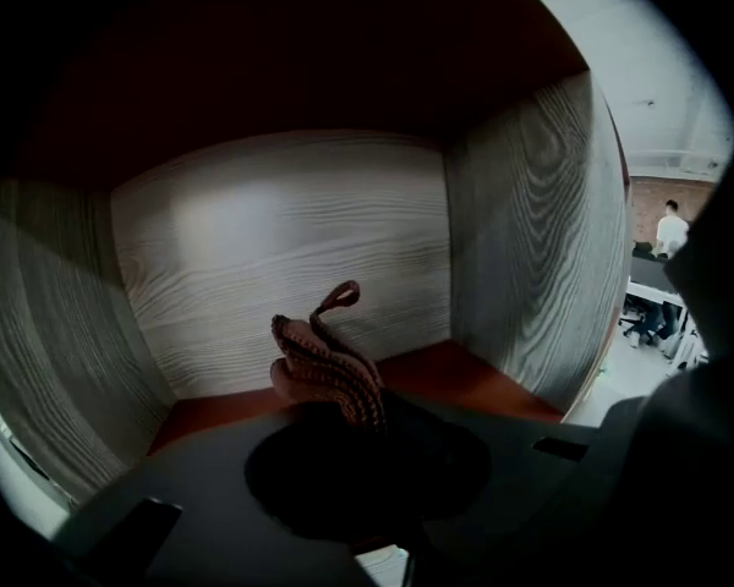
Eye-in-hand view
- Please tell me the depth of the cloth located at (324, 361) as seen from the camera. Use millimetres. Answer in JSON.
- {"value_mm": 83}
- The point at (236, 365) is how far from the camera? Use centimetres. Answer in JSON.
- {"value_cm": 12.9}
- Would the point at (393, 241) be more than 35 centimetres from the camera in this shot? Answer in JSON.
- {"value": false}
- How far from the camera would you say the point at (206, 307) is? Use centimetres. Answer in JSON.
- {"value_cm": 11.3}
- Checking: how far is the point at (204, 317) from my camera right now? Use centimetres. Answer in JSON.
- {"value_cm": 11.4}
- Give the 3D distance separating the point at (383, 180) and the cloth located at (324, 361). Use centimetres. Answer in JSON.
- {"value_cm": 13.8}
